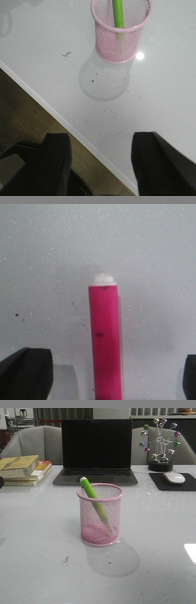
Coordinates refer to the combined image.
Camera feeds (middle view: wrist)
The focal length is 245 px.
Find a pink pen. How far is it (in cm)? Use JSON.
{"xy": [107, 364], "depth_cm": 13.7}
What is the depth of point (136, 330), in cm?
14.9
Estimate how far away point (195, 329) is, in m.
0.148
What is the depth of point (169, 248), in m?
0.144
